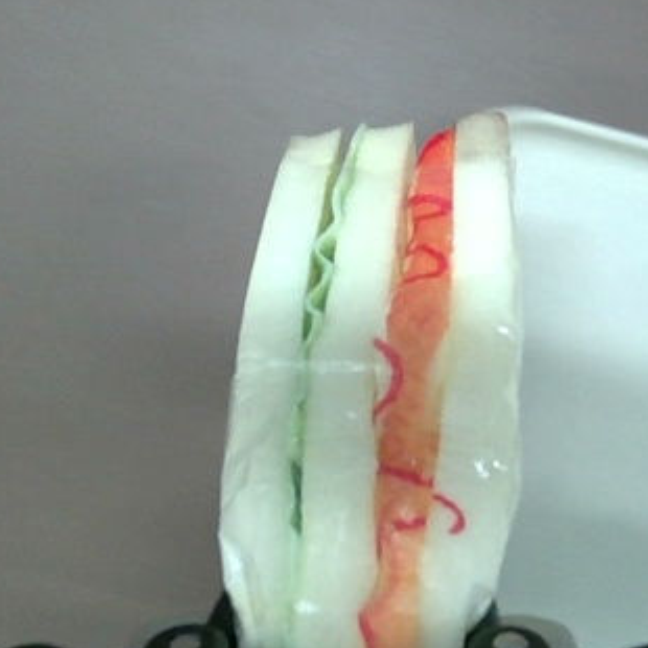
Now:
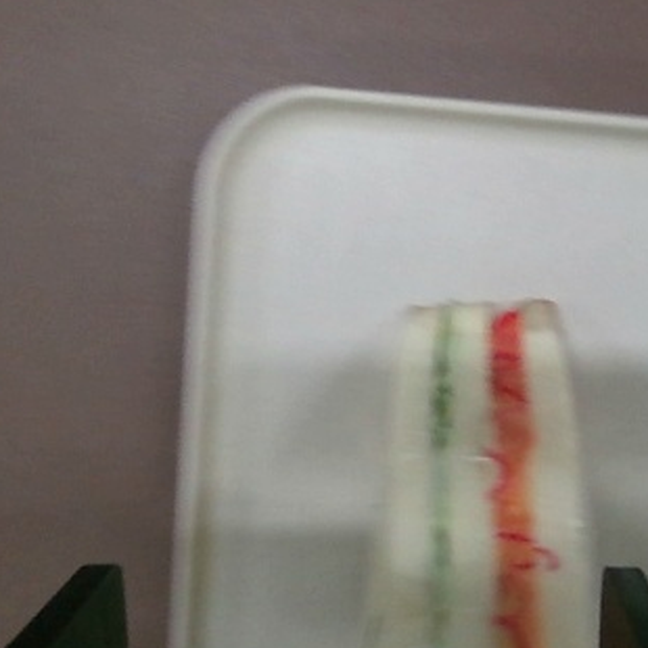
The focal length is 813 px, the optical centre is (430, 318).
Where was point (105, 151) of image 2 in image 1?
hidden
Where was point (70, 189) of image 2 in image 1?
hidden
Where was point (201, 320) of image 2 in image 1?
hidden
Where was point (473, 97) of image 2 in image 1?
out of view
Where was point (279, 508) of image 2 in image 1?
hidden
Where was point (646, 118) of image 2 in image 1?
out of view
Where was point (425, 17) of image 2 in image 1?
out of view
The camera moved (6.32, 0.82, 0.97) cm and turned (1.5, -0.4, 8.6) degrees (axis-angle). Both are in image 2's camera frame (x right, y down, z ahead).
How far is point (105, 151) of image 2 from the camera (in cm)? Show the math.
Match in image 1: hidden, so can't triangulate
Estimated depth: about 25.9 cm
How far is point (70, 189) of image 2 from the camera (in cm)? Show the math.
Match in image 1: hidden, so can't triangulate
Estimated depth: about 26.0 cm
